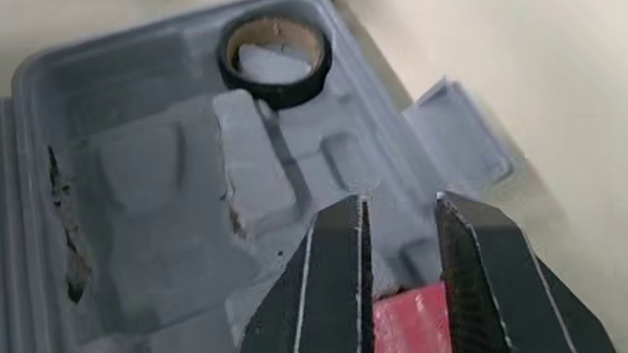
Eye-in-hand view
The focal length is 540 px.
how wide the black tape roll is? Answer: 4.2 cm.
